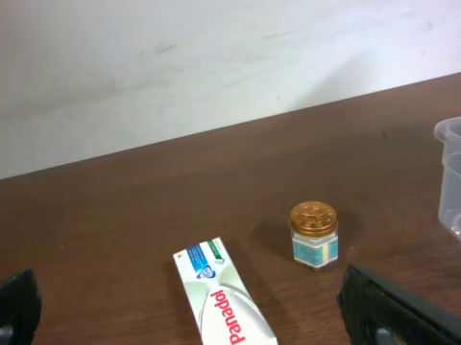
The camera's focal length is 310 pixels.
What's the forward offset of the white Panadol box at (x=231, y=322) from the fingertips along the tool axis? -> 90 millimetres.
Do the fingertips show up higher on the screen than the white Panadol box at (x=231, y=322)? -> Yes.
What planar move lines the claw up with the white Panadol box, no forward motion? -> Right by 30 millimetres; down by 131 millimetres.
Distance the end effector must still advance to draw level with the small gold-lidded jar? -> 162 millimetres.
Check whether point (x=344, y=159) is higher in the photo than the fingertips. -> Yes.
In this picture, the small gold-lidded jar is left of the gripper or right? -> Right.
